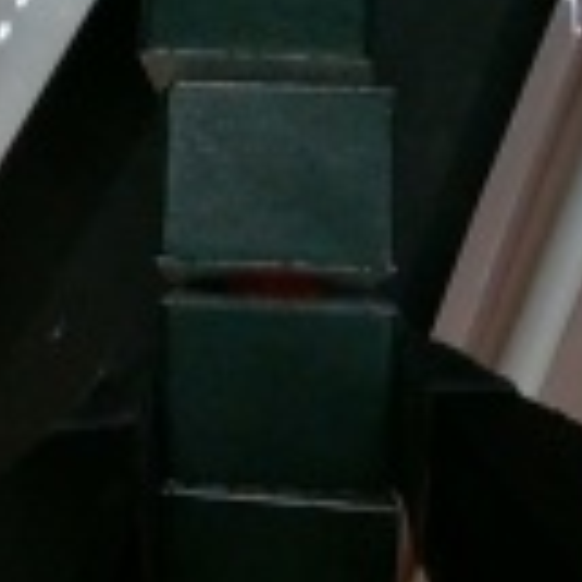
[request] Range to the spot at pixel column 432, row 51?
[reply] around 17.8 cm
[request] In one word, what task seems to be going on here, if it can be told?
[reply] Unclear
[request] What is the depth value of the point located at column 2, row 339?
[reply] around 18.3 cm
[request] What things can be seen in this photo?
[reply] There is a column of dark green box-like blocks with pale, worn edges, dark surfaces around them, a pinkish-brown strip on the right and a pale grey piece at the top left.
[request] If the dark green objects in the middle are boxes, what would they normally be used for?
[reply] Boxes are normally used for holding, storing or carrying things.
